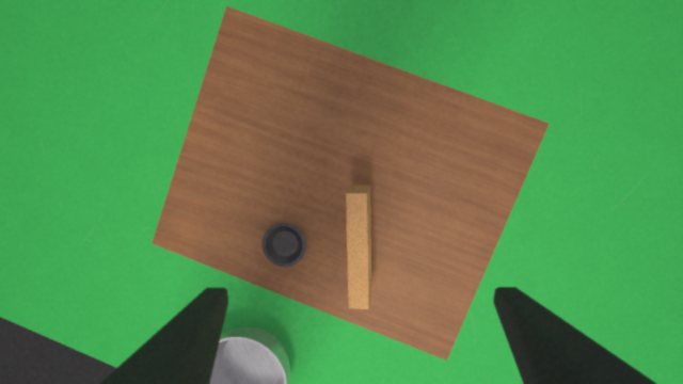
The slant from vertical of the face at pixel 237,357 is 90 deg.
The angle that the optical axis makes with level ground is 81 deg.
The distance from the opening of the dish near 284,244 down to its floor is 0.007 m.
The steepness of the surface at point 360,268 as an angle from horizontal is 0 deg.
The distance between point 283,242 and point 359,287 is 0.126 m.
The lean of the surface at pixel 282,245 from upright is 90 deg.
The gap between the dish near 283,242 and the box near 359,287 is 0.054 m.
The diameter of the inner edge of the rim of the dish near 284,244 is 0.045 m.
